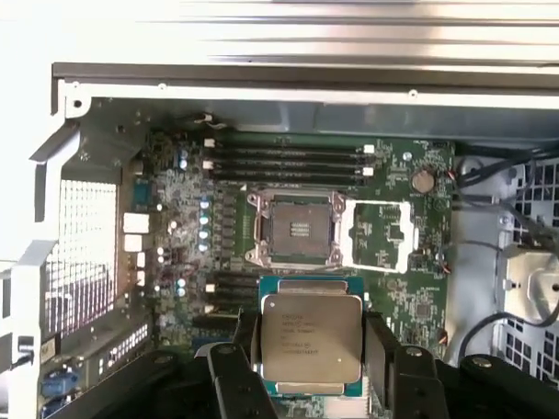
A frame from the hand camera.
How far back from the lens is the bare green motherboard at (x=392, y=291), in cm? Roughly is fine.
Looks like 35 centimetres.

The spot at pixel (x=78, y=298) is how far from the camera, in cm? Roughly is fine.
That's 27 centimetres.

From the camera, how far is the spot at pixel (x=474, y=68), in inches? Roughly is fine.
Somewhere near 14 inches.

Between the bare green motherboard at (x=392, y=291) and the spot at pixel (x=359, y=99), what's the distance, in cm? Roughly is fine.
Roughly 21 centimetres.

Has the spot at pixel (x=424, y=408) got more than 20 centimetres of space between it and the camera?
No.

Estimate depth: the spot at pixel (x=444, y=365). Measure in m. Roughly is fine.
Roughly 0.11 metres.

